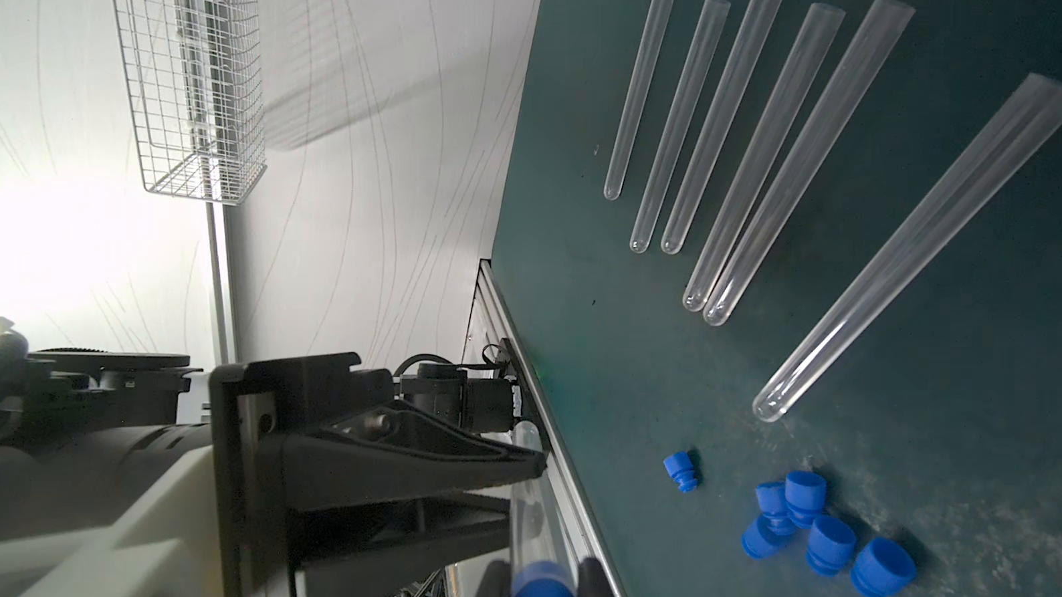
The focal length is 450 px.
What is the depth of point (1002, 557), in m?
0.146
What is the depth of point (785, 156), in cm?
23.4
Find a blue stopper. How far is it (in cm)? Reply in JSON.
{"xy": [885, 565], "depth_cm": 16.5}
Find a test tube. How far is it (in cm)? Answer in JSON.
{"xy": [1041, 103], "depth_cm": 14.5}
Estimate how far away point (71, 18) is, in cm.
49.8
